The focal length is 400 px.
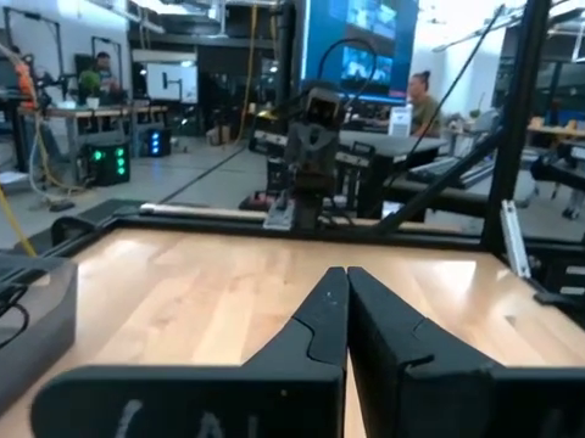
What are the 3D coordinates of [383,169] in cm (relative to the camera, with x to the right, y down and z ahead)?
(24.7, -13.4, 106.5)

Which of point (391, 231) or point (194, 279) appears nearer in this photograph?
point (194, 279)

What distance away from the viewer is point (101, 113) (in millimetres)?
4846

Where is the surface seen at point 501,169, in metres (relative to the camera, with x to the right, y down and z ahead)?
(0.387, -0.091, 0.715)

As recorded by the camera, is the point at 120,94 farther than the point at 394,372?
Yes

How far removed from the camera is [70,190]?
429.4cm

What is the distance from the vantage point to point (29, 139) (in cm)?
433.2

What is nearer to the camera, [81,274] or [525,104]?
[81,274]

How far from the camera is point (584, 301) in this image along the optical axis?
2.484 feet

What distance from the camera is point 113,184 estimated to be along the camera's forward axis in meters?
4.786

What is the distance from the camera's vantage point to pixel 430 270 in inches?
25.52

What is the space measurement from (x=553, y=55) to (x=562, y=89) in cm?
48.3

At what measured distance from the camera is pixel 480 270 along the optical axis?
2.166 feet

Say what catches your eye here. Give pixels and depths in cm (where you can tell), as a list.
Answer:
- big screen [367,34]: 129.9 cm
- person [418,100]

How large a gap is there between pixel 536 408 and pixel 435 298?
0.557 metres

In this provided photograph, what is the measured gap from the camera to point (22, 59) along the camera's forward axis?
394.5cm

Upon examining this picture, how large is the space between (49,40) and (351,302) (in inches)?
231.49

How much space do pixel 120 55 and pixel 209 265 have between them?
5.856 meters
